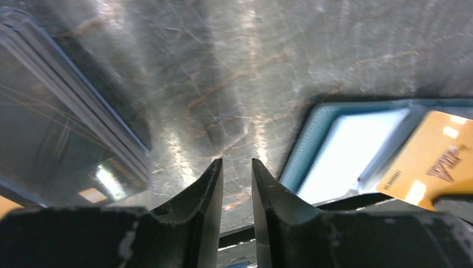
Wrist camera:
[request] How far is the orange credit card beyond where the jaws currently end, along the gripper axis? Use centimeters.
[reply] Along the tool axis, the orange credit card sits beyond the tool tip by 0.8 cm.
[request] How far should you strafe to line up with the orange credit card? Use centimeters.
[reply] Taken left-right from the claw, the orange credit card is located 13.9 cm right.
